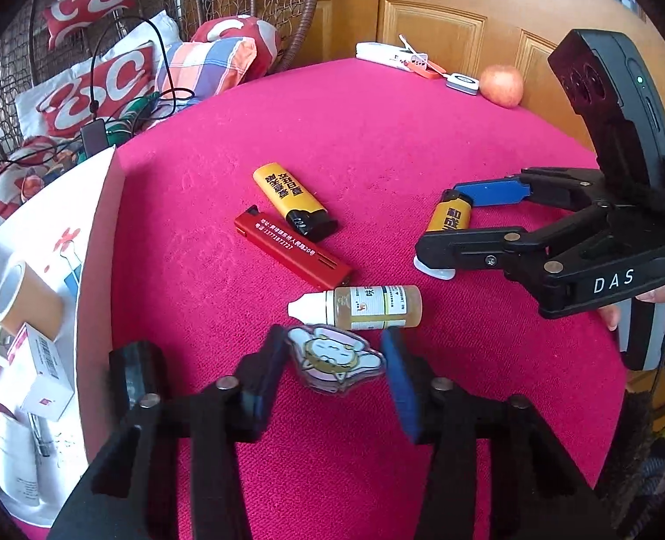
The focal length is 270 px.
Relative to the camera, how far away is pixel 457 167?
21.1cm

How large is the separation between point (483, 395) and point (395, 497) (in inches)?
2.50

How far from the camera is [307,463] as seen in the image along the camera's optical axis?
9.2 cm

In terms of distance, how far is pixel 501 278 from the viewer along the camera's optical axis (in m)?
0.145

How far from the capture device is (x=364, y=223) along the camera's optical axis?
0.553 ft

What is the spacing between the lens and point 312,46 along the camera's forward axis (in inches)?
21.45

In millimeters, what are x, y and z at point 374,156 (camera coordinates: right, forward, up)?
(36, 214, 96)

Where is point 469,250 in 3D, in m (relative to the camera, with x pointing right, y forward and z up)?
(0.059, 0.105, 0.008)

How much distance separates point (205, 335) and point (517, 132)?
43.1cm

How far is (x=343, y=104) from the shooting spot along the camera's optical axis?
0.283 metres

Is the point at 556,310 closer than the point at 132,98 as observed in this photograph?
Yes

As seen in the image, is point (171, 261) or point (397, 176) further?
point (397, 176)

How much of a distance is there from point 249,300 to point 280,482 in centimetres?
9.2

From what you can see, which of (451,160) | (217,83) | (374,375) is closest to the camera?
(374,375)

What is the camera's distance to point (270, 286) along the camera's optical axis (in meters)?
0.141

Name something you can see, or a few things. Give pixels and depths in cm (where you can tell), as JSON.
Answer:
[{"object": "tape roll", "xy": [22, 298]}, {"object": "red lighter", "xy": [293, 250], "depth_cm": 14.0}, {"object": "apple", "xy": [503, 84], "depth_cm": 29.5}, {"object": "black charger plug", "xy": [136, 377], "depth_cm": 9.0}, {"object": "white tray", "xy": [97, 246]}, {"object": "flat cartoon charm", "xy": [337, 359], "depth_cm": 10.5}]

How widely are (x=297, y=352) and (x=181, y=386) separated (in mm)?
63

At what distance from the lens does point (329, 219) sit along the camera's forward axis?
6.17 inches
